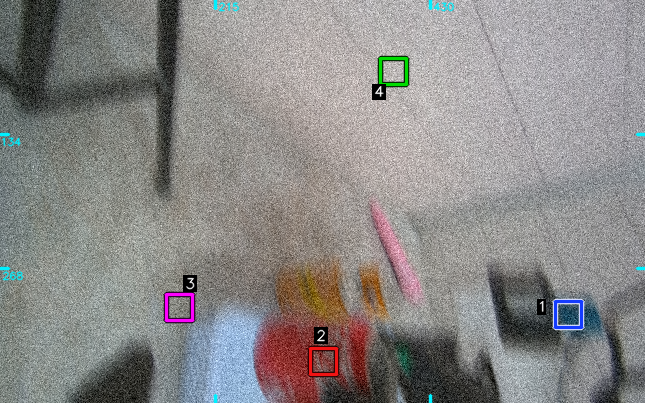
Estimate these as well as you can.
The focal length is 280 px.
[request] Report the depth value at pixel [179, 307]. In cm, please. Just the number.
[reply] 28.9
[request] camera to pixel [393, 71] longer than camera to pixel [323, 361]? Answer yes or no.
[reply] yes
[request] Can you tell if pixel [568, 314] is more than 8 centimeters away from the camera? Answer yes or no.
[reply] yes
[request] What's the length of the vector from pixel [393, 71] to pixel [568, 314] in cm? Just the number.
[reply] 37.4
